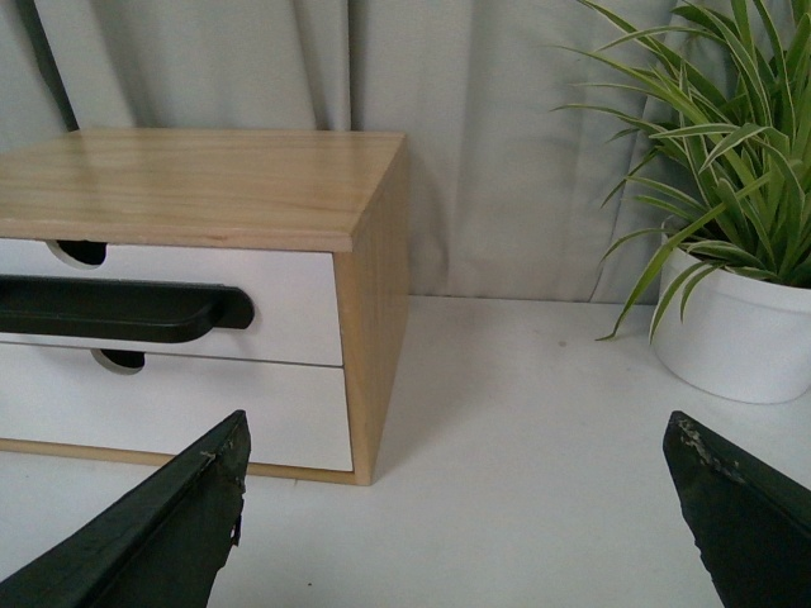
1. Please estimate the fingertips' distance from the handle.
approximately 258 millimeters
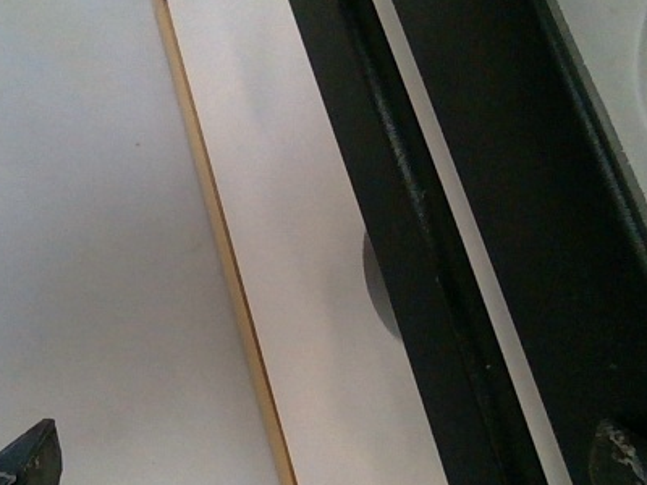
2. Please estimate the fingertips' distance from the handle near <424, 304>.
approximately 28 millimeters
